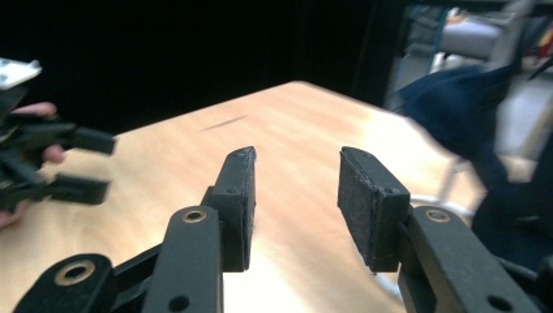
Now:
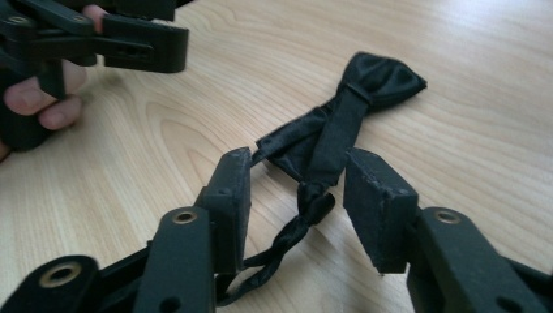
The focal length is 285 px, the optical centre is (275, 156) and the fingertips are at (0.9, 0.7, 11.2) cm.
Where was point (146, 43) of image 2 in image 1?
[80, 189]
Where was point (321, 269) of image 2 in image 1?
out of view
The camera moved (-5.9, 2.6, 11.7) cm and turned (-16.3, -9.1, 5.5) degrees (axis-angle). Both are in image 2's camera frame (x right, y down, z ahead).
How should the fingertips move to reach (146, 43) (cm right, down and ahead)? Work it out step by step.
In image 1: (80, 189)
Lens distortion: small
With the camera's turn undone = (80, 189) rotated by (16.3, 9.1, -5.5) degrees = (140, 123)
Disparity in y = 123 - 43 = 80 px
Pixels from centre = 123 - 156 = -33 px
Depth = (focal length * move down - pixels from centre * move ahead) / disparity = (285 * 2.6 - (-33) * 11.7) / 80 = (741 - (-386.1)) / 80 = 1127.1 / 80 = 14.1 cm
Right of the camera = (x - centre x) * depth / focal length = (146 - 275) * 14.1 / 285 = -6.4 cm
Down from the camera = (y - centre y) * depth / focal length = (43 - 156) * 14.1 / 285 = -5.6 cm
Offset = (right, down, depth) - fingertips = (-6.4, -5.6, 14.1) - (0.9, 0.7, 11.2) = (-7.3, -6.3, 2.9) cm
Between the fingers? no
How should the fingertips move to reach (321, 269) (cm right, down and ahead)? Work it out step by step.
In image 1: out of view, so can't triangulate
Estimated depth: about 11.1 cm
Right of the camera = (x - centre x) * depth / focal length = (321 - 275) * 11.1 / 285 = 1.8 cm
Down from the camera = (y - centre y) * depth / focal length = (269 - 156) * 11.1 / 285 = 4.4 cm
Offset = (right, down, depth) - fingertips = (1.8, 4.4, 11.1) - (0.9, 0.7, 11.2) = (0.9, 3.7, -0.1) cm
Between the fingers? no
